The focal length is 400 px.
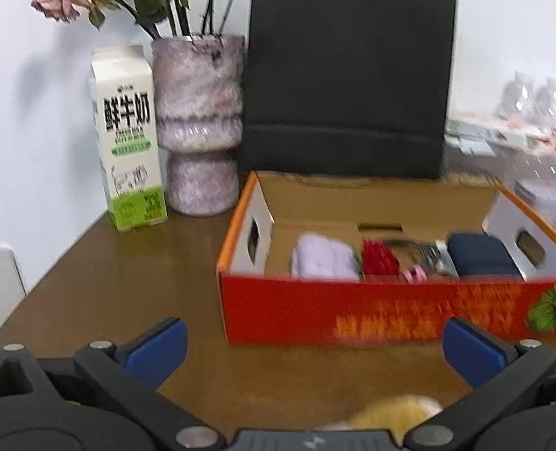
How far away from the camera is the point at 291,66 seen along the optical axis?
1.483ft

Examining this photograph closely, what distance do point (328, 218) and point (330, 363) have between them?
0.238 m

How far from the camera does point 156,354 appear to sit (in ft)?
0.374

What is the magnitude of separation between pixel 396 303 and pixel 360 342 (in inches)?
1.84

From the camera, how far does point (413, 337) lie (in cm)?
30.1

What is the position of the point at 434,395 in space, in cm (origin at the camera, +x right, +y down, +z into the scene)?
(11.2, 12.6, 25.8)

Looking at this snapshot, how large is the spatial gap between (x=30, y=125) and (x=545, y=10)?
90.1 centimetres

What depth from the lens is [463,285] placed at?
0.273 meters

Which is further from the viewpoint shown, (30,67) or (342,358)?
(30,67)

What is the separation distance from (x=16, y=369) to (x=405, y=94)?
46.6 cm

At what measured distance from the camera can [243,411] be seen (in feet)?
0.832

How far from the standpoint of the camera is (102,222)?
0.520 m

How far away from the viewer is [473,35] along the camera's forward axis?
49.8 cm

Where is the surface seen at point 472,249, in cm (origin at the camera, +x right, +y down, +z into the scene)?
(19.7, 2.5, 37.3)

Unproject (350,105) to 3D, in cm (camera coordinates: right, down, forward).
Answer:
(8.6, -14.5, 46.3)

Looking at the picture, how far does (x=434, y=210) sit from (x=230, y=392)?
1.140ft

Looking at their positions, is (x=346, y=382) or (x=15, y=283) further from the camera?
(x=15, y=283)

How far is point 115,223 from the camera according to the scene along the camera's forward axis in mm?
499

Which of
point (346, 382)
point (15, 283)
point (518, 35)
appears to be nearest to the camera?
point (346, 382)

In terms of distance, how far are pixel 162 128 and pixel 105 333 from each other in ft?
0.885

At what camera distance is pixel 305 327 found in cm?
30.0

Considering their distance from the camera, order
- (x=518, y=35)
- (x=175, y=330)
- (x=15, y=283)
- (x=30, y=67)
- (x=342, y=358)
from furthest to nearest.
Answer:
(x=15, y=283) → (x=30, y=67) → (x=518, y=35) → (x=342, y=358) → (x=175, y=330)

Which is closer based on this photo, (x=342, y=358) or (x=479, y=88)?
(x=342, y=358)
